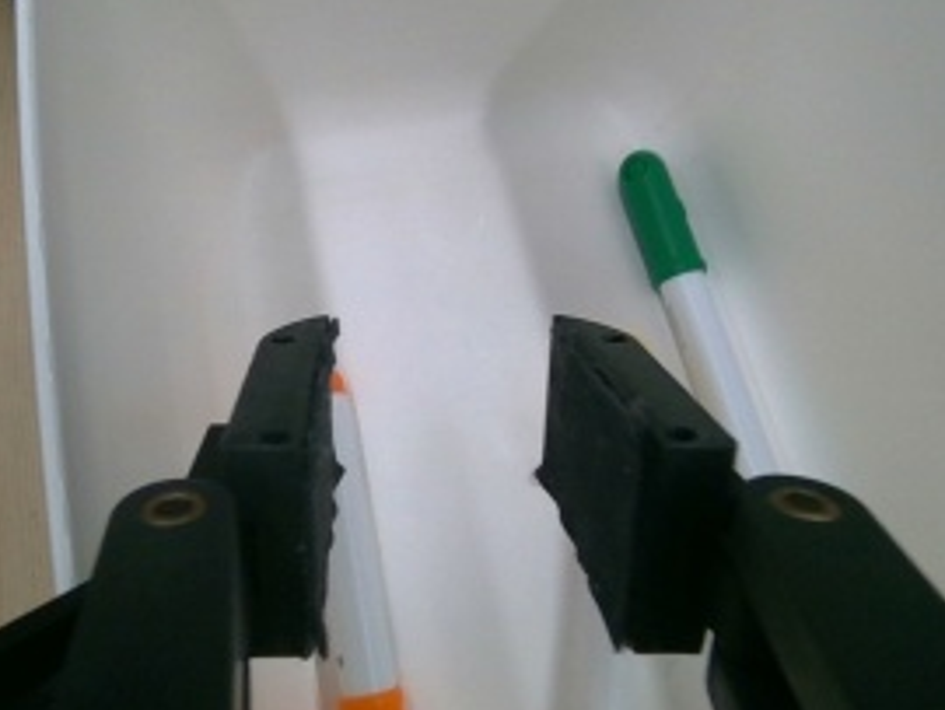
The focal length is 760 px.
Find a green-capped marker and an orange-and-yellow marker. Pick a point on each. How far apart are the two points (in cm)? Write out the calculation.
Green-capped marker: pixel (666, 236), depth ≈ 23.8 cm
Orange-and-yellow marker: pixel (358, 519), depth ≈ 21.9 cm
Gap across the image ≈ 12.8 cm
Depth gap = 23.8 − 21.9 = 1.9 cm
Distance = √(gap across the image² + depth gap²) = √(12.8² + 1.9²) = 12.9 cm
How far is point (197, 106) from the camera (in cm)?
21.5
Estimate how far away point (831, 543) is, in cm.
6.2
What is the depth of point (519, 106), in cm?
26.1
